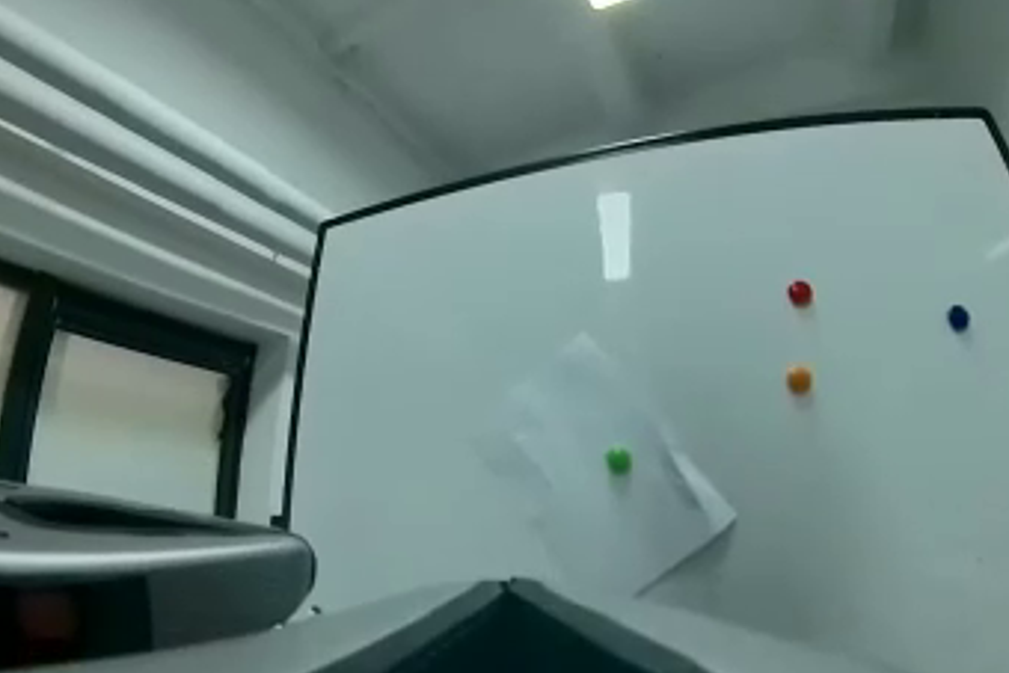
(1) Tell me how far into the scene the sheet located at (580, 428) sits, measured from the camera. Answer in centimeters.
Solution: 55.6 centimeters
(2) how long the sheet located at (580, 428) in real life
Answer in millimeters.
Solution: 299 millimeters
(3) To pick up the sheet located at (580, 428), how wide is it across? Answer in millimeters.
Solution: 199 millimeters
